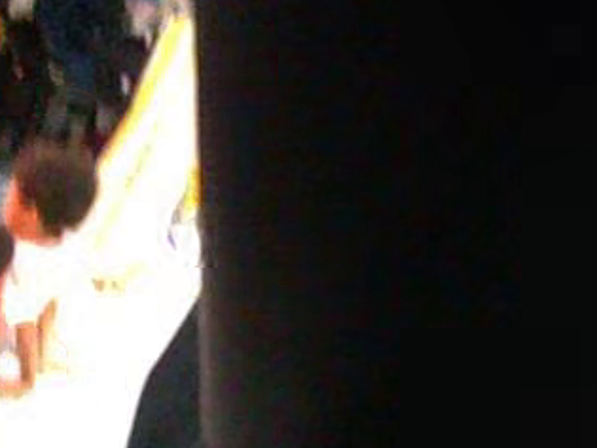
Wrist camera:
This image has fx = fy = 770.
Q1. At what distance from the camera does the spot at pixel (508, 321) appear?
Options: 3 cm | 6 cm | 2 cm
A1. 6 cm

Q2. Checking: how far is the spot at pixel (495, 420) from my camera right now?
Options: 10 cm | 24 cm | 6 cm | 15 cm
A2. 6 cm

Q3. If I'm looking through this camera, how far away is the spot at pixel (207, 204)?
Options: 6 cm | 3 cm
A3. 6 cm

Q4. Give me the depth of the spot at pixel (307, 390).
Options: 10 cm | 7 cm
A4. 7 cm

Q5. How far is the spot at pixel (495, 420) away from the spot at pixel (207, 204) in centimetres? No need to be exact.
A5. 3 cm

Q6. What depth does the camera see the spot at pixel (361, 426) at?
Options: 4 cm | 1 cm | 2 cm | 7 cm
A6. 7 cm

